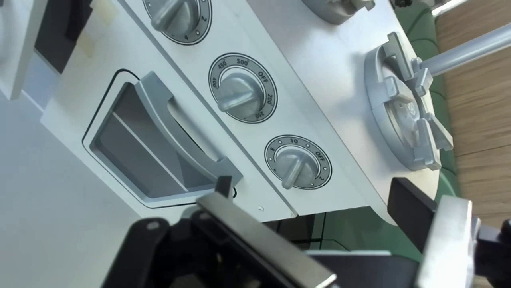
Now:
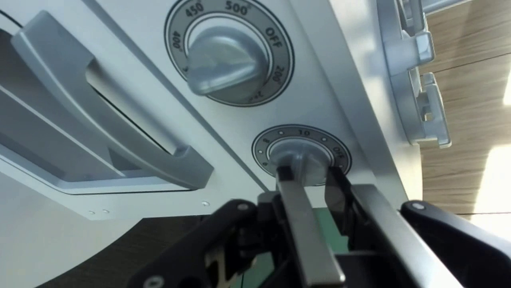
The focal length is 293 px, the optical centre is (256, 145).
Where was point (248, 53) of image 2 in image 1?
[249, 86]
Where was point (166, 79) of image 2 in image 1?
[210, 107]
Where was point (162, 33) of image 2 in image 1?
[207, 79]
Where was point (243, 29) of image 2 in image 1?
[247, 73]
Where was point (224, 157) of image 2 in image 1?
[248, 164]
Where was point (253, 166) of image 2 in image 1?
[268, 172]
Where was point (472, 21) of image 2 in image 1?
out of view
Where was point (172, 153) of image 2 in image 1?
[215, 161]
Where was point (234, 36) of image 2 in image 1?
[242, 77]
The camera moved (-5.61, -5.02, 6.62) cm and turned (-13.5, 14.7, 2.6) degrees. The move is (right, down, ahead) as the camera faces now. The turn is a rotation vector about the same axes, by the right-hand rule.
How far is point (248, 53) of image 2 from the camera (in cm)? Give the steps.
Match in image 1: (249, 86)
Lens distortion: small
Corrected for the turn = (249, 86) rotated by (13.5, -14.7, -2.6) degrees = (163, 7)
Disparity in x = 163 - 248 = -85 px
Pixels from centre = 163 - 256 = -93 px
Depth = (focal length · move right - pixels from centre · move ahead) / disparity = (293 · (-5.61) - (-93) · 6.62) / (-85) = (-1643.73 - (-615.66)) / (-85) = -1028.07 / (-85) = 12.1 cm
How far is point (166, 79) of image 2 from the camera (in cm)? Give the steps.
Match in image 1: (210, 107)
Lens distortion: small
Corrected for the turn = (210, 107) rotated by (13.5, -14.7, -2.6) degrees = (118, 31)
Disparity in x = 118 - 166 = -48 px
Pixels from centre = 118 - 256 = -138 px
Depth = (focal length · move right - pixels from centre · move ahead) / disparity = (293 · (-5.61) - (-138) · 6.62) / (-48) = (-1643.73 - (-913.56)) / (-48) = -730.17 / (-48) = 15.2 cm
